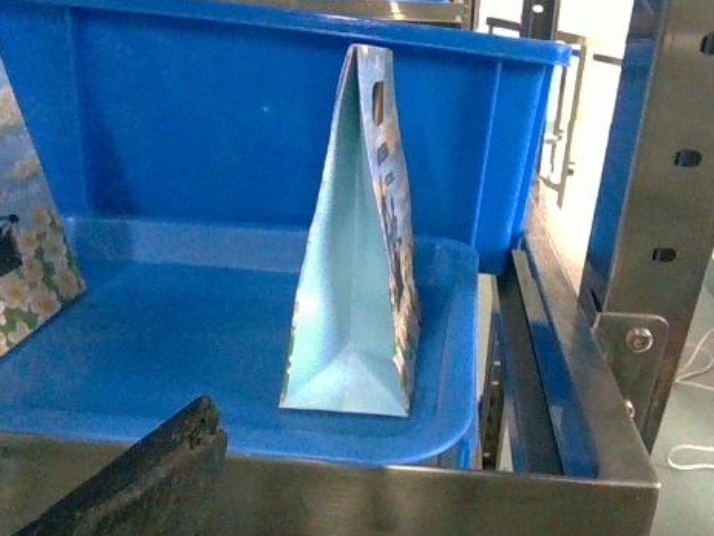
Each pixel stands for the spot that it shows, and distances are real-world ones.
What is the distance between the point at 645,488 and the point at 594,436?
0.031 meters

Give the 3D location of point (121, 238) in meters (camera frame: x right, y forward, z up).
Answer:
(-0.171, 0.472, 0.021)

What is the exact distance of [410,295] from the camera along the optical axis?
1.110 ft

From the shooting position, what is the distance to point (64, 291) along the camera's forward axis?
0.391m

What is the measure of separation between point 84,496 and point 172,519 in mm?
13

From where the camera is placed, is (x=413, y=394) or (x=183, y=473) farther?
(x=413, y=394)

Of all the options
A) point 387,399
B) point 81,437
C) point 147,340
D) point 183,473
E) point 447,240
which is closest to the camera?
point 183,473

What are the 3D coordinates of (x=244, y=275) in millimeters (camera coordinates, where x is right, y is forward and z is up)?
(-77, 444, -6)

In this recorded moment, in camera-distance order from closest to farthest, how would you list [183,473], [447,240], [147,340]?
[183,473] → [147,340] → [447,240]

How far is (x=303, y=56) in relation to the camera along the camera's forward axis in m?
0.418

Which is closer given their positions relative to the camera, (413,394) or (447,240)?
(413,394)

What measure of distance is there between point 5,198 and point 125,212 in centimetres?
12.7

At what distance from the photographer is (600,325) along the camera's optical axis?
31.6cm

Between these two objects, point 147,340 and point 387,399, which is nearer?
point 387,399

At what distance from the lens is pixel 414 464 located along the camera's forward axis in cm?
21.7

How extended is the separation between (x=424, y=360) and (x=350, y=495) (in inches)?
4.39

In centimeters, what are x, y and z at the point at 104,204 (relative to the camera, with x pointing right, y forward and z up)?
(-18.7, 48.2, 4.7)

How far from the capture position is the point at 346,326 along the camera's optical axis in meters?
0.281

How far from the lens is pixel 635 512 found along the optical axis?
0.687 feet

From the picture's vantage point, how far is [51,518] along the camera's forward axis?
74 millimetres

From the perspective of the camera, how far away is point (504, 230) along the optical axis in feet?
1.486

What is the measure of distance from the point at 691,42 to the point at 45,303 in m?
0.361

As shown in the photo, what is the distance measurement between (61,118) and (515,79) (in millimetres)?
319
